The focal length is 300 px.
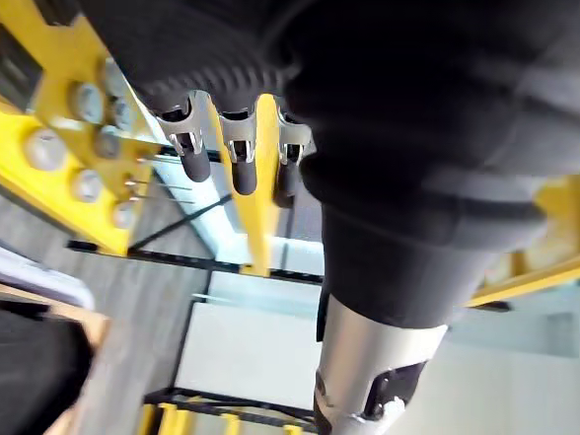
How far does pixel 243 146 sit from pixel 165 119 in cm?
3.7

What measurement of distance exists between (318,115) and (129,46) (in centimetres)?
5.0

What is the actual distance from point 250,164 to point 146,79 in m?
0.082

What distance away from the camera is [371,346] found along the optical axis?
0.275 feet

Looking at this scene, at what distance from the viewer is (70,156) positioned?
729mm

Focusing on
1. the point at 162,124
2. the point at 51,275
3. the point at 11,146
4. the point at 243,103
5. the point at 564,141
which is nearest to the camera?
the point at 564,141

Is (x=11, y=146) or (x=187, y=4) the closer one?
(x=187, y=4)

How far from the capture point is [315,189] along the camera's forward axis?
0.235 feet

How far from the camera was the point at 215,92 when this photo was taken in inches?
3.60

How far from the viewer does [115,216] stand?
90.8 centimetres

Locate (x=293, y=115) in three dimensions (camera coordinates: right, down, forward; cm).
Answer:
(0.1, -2.4, 7.3)

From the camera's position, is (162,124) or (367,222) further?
(162,124)

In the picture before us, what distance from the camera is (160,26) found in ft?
0.229

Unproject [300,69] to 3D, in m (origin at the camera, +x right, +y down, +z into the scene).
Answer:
(0.002, -0.031, 0.065)

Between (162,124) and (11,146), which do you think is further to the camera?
(11,146)

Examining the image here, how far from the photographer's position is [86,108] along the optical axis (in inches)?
29.47

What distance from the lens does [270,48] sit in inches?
2.64

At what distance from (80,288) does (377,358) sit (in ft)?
1.549

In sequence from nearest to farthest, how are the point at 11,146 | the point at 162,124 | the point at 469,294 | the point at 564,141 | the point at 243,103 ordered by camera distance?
1. the point at 564,141
2. the point at 469,294
3. the point at 243,103
4. the point at 162,124
5. the point at 11,146

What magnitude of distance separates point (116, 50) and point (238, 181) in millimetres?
102

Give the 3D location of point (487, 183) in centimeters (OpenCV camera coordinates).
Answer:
(3.8, -0.6, 5.6)

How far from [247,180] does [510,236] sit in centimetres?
13.9

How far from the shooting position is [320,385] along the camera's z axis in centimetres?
11.1
